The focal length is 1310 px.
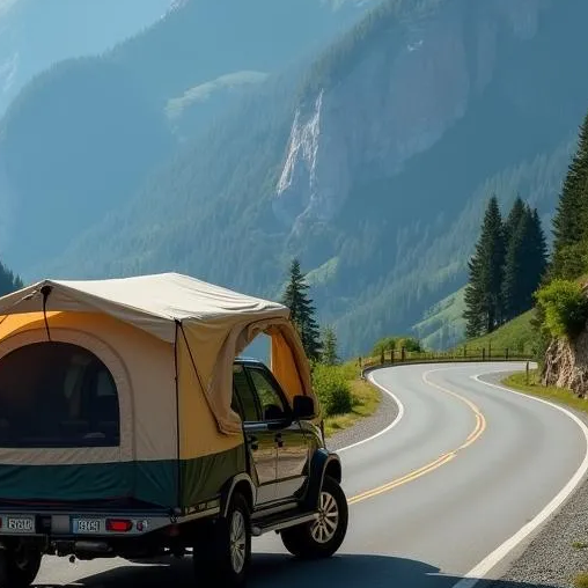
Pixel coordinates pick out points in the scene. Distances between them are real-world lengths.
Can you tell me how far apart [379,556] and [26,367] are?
16.3 feet

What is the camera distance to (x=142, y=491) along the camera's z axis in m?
11.5

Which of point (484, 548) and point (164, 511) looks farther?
point (484, 548)

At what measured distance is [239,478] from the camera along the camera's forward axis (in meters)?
12.6

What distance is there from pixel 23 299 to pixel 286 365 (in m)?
4.20

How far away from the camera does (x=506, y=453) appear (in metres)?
30.4

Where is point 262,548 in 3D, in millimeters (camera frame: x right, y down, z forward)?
(-399, 3086, 16203)

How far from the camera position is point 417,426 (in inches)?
1566

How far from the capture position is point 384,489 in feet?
75.6

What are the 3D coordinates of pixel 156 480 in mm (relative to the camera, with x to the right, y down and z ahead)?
(-1204, 1633, 11535)

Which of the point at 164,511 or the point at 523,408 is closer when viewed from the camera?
the point at 164,511

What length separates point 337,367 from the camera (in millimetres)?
77839

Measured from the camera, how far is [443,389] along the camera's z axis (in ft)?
201

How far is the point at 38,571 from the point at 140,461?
2.79 meters

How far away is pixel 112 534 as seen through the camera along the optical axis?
11.5 meters

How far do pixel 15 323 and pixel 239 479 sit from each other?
8.50 feet

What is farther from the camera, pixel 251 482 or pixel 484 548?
pixel 484 548

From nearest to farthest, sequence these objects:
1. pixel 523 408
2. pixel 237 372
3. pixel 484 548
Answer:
1. pixel 237 372
2. pixel 484 548
3. pixel 523 408

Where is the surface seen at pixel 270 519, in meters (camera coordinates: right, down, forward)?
(-0.25, 2.30, 13.60)

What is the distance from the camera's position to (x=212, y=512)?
12133 millimetres

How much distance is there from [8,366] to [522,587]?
5368mm

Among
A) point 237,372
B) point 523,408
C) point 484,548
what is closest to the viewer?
point 237,372

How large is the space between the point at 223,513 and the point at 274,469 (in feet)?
4.90
